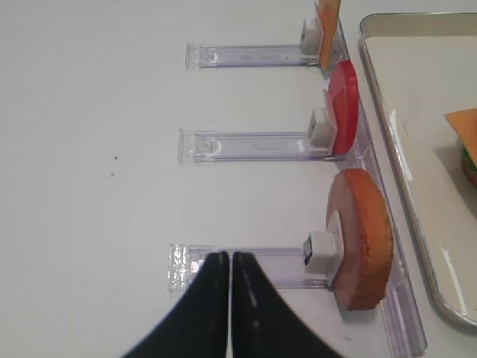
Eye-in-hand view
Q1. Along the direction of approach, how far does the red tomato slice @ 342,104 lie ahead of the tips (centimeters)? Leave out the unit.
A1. 23.9

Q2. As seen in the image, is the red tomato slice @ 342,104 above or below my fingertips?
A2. above

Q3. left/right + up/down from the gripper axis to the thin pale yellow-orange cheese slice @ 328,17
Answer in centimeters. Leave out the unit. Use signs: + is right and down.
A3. (10.4, -6.5)

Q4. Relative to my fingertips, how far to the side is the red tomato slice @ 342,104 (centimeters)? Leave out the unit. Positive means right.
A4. 9.9

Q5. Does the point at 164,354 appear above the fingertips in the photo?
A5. no

